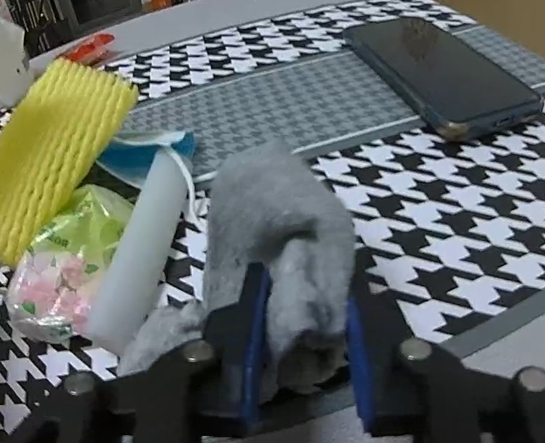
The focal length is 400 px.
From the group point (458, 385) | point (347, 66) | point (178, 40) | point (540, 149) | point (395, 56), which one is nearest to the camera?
point (458, 385)

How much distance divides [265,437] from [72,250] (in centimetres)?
10.9

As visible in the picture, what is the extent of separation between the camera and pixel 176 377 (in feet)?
0.244

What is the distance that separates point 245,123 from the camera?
239 mm

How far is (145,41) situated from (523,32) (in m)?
0.801

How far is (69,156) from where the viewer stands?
6.79 inches

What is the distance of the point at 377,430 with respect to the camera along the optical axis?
0.069 metres

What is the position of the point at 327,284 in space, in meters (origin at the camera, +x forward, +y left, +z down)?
(0.108, -0.015, 0.018)

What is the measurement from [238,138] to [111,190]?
80mm

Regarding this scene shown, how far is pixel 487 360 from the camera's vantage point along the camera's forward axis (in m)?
0.116

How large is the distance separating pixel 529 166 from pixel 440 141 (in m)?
0.051

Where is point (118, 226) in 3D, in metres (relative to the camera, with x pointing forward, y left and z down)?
(0.168, 0.069, 0.003)

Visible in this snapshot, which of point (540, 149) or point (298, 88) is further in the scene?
point (298, 88)

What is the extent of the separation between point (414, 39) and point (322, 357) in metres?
0.248

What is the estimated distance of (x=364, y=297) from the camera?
0.333ft

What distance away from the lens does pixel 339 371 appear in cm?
12.7

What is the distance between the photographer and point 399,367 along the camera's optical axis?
0.252ft

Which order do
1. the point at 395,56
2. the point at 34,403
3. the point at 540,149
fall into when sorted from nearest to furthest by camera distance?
the point at 34,403
the point at 540,149
the point at 395,56

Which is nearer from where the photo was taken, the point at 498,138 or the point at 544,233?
the point at 544,233

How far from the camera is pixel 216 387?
0.252 feet

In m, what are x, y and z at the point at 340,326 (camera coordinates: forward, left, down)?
(0.104, -0.018, 0.029)

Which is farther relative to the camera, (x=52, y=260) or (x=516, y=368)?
(x=52, y=260)

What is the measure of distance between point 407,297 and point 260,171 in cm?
7.2
